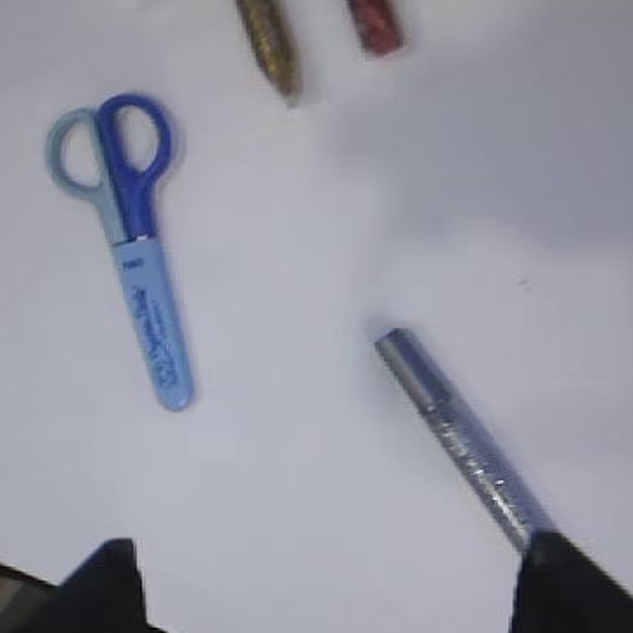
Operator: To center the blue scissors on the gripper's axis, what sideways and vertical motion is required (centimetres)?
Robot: Left: 7.4 cm, up: 0.0 cm
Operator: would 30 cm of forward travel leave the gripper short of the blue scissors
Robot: No
